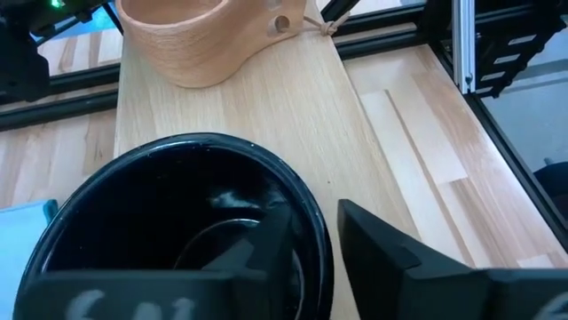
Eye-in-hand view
Estimate the distance between the camera and the pale-wood shelf at 293,116. Answer in inches.
8.2
Tell me the distance between the camera and pixel 401,140. Answer in inches.
14.0
How far away does the tan wooden cup at 196,40 sit from the point where this was shot? Answer in inches.
7.7
whats closer to the camera pixel 297,140 or the black frame rail at 511,151
pixel 297,140
Can you tell how far pixel 401,36 is from the camera? Answer in inches.
16.7
Which object, pixel 351,205 or pixel 431,106, has more distance to the camera?
pixel 431,106
Give me the direct distance from the pale-wood shelf at 293,116 to pixel 401,36. Answer in inches.
12.4
What's the as-the-crow-flies distance from the tan wooden cup at 196,40 to pixel 351,205? Answer in inches.
6.4
